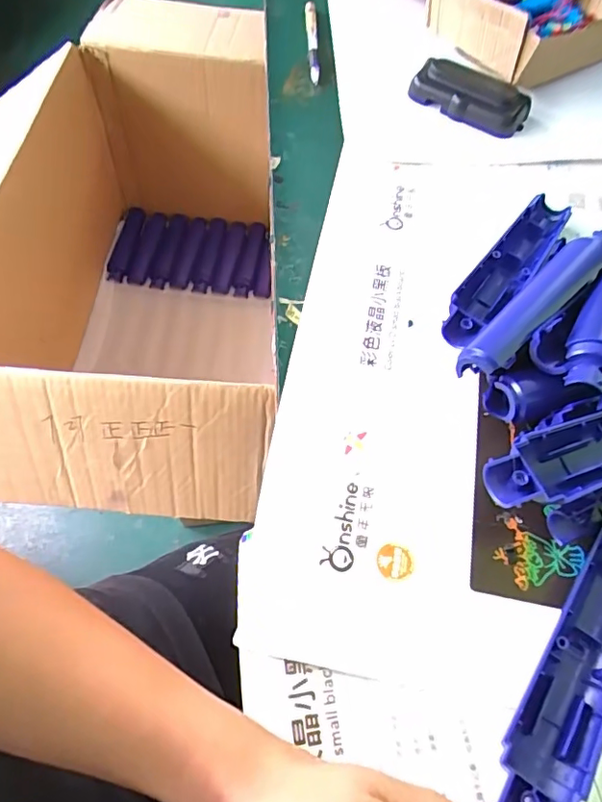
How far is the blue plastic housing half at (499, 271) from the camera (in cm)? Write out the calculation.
Edges: (568, 207), (450, 345)
Real size: about 13.6 cm
Size in pixels = sqrt((568 - 450)^2 + (345 - 207)^2) = 182 px
Focal length: about 540 px
Distance = focal length * real size / size in pixels = 540 * 13.6 / 182 = 40.4 cm
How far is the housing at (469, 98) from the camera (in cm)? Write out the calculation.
Edges: (414, 76), (526, 120)
Real size: about 11.2 cm
Size in pixels = sqrt((526 - 414)^2 + (120 - 76)^2) = 120 px
Distance = focal length * real size / size in pixels = 540 * 11.2 / 120 = 50.4 cm
